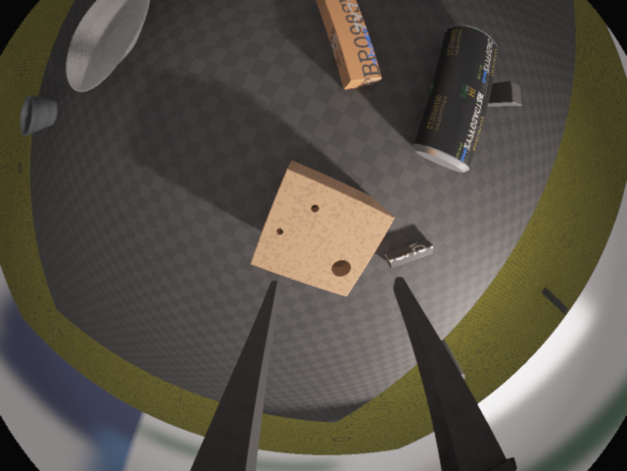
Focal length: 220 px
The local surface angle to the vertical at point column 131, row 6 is 47°.
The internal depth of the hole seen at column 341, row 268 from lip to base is 1.4cm.
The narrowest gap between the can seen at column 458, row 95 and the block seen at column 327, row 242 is 5.6cm.
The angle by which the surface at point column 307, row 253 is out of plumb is 90°.
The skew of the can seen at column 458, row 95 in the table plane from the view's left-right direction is 73°.
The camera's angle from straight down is 24°.
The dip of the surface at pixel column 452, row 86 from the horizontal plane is 51°.
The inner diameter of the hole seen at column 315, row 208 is 0.5cm.
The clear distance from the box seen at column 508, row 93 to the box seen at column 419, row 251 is 16.3cm.
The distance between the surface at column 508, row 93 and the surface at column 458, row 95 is 7.0cm.
